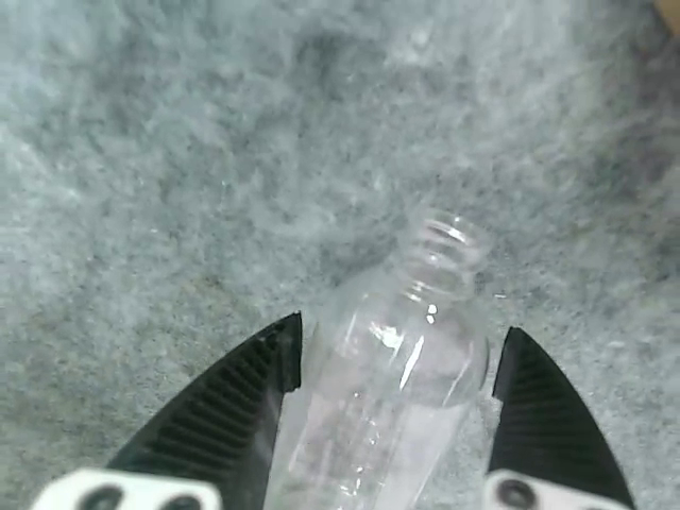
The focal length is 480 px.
the spot at pixel 53,409 distance from viewpoint (inches):
6
the spot at pixel 357,363 distance from viewpoint (inches):
5
which farther the spot at pixel 387,94 vs the spot at pixel 530,326:
spot at pixel 530,326
direct distance the spot at pixel 53,409–the spot at pixel 594,106 (inches):
7
distance camera to the spot at pixel 429,376 (inches):
5
the spot at pixel 313,339 depth (inches):
5
